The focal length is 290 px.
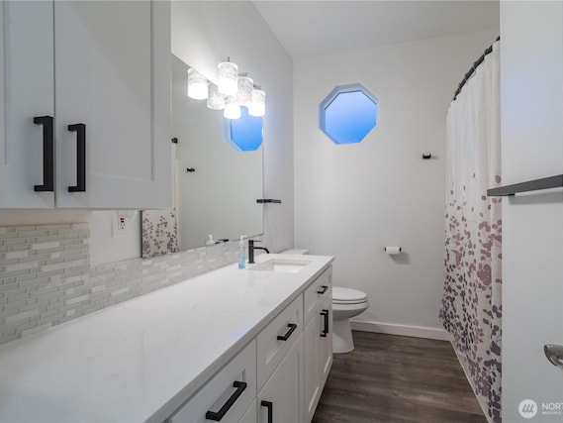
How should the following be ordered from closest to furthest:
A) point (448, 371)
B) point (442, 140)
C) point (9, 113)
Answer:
point (9, 113) → point (448, 371) → point (442, 140)

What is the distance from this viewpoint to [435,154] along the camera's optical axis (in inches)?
103

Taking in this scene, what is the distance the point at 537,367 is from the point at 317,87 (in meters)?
2.77

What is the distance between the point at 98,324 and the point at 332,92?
279 cm

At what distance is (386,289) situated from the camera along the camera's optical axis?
2.79 metres

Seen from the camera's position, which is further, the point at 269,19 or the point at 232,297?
the point at 269,19

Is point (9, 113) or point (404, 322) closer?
point (9, 113)

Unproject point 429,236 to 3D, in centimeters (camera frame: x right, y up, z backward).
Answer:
(137, -23, -265)

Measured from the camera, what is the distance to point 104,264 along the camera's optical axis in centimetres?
109

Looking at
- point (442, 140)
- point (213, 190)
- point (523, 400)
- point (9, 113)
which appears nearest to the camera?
point (9, 113)

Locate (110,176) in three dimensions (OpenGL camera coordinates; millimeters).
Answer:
(-415, 84, -732)

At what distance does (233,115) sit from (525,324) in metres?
1.75

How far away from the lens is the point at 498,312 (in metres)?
1.42

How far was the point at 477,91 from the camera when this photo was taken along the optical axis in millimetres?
1713

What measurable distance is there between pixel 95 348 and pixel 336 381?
1722mm

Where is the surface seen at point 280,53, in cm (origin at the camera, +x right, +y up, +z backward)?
(0, 148, -276)

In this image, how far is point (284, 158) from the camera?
2.83 meters

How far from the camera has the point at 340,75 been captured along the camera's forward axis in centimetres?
292

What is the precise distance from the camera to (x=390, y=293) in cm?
278

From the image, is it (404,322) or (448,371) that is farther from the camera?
(404,322)

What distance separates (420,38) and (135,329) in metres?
3.08

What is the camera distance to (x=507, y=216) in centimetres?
115

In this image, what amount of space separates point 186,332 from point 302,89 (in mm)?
2770
